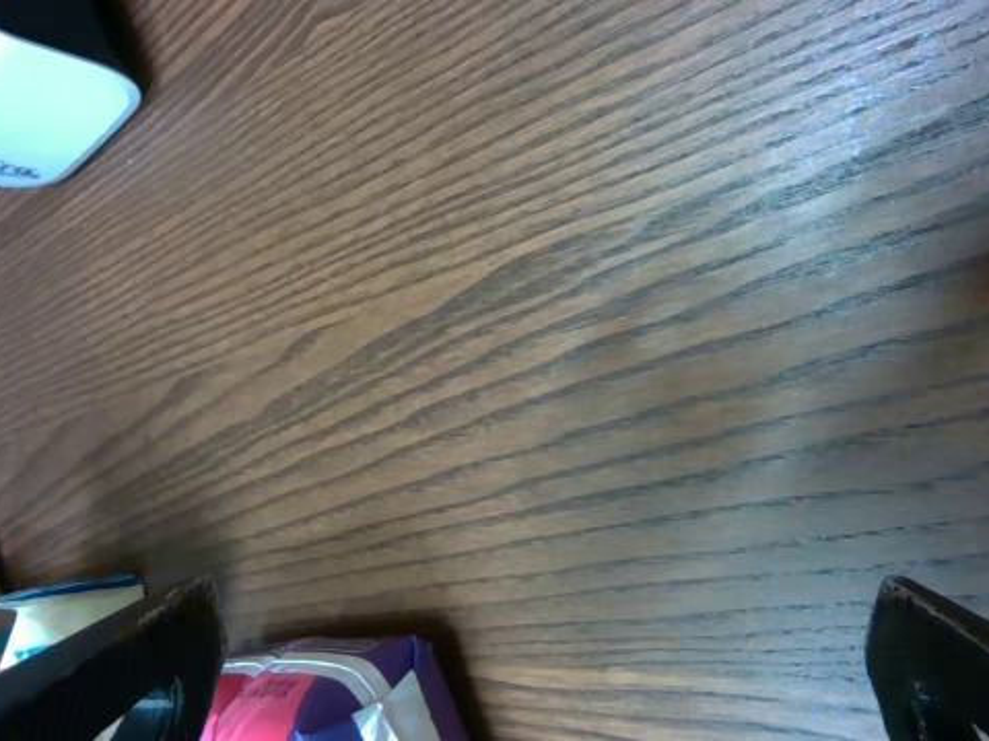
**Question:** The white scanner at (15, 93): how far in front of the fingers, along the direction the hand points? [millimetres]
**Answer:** Looks like 151 millimetres.

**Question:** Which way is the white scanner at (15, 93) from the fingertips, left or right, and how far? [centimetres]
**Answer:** Looks like 16.6 centimetres left.

